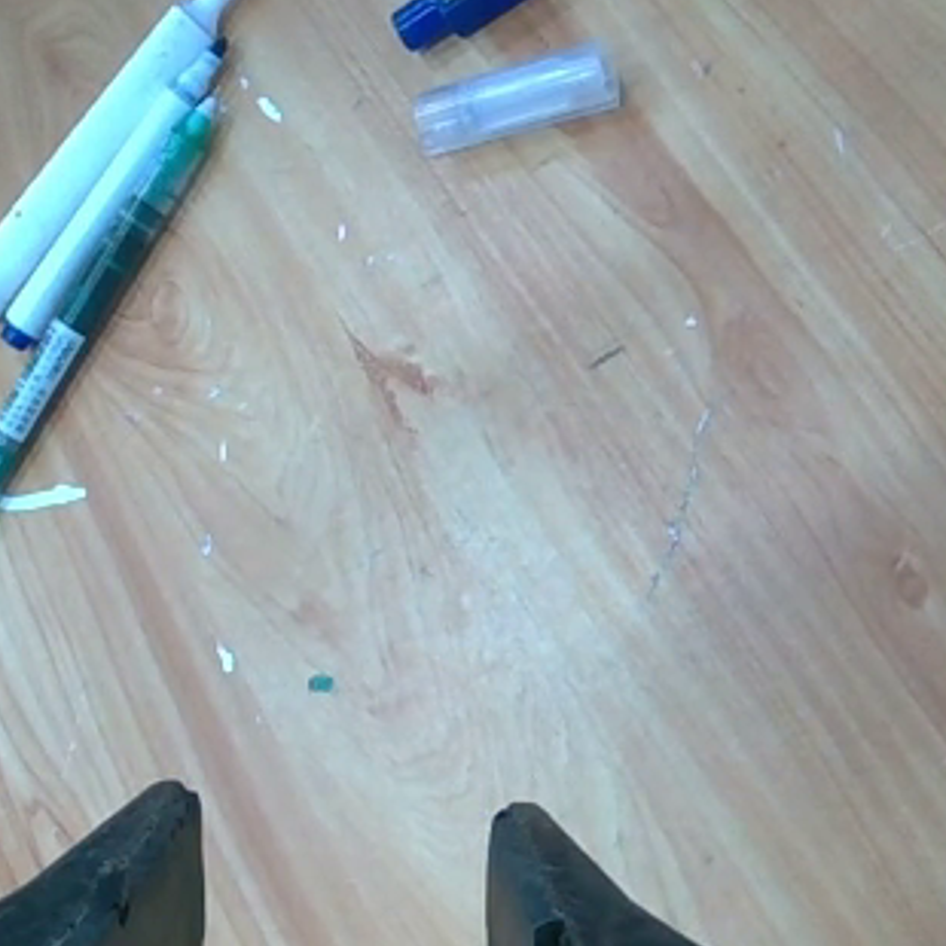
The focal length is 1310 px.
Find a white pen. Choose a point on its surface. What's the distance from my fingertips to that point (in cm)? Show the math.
Where the fingertips would meet: at (340, 822), depth ≈ 14.9 cm
White pen: at (96, 221), depth ≈ 30.7 cm
Ahead = object depth - fingertip depth = 30.7 - 14.9 = 15.8 cm
Right of the fingertips ≈ -6.4 cm
Down from the fingertips ≈ -12.2 cm
Straight-line distance = √(ahead² + right² + down²) = √(15.8² + (-6.4)² + (-12.2)²) = 21.0 cm
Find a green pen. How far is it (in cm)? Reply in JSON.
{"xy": [86, 312], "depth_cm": 30.9}
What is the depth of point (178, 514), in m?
0.298
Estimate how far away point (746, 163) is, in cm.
24.5
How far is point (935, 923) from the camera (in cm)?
21.8
